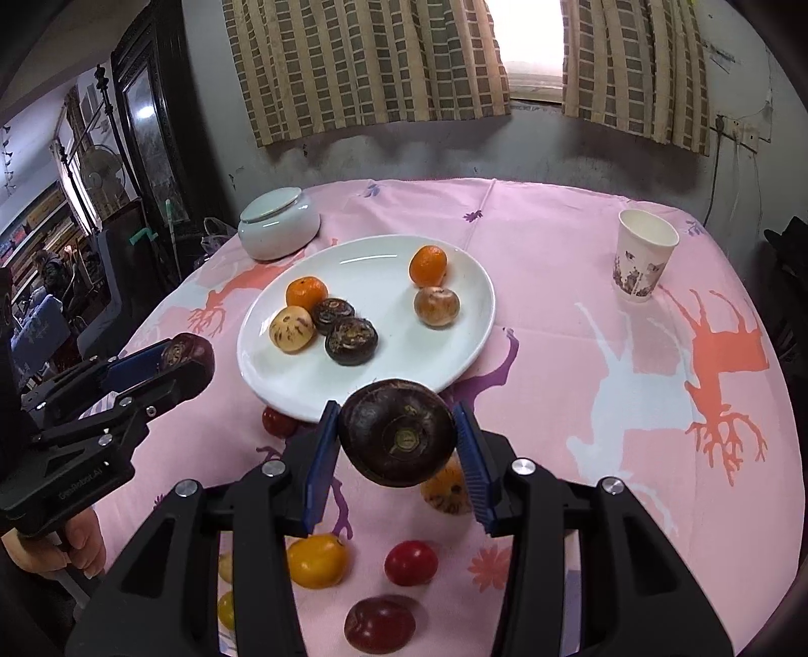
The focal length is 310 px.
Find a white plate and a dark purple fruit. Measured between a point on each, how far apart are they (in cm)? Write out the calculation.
White plate: pixel (366, 272), depth ≈ 36.7 cm
Dark purple fruit: pixel (397, 427), depth ≈ 10.2 cm
Difference in the image plane ≈ 10.9 cm
Depth difference = 36.7 - 10.2 = 26.5 cm
Total distance = √(difference in the image plane² + depth difference²) = √(10.9² + 26.5²) = 28.7 cm
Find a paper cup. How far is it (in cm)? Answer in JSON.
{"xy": [641, 259], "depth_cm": 22.9}
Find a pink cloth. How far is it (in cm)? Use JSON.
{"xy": [596, 386], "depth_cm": 21.7}
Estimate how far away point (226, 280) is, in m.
0.44
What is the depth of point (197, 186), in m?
1.09
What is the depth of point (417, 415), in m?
0.10
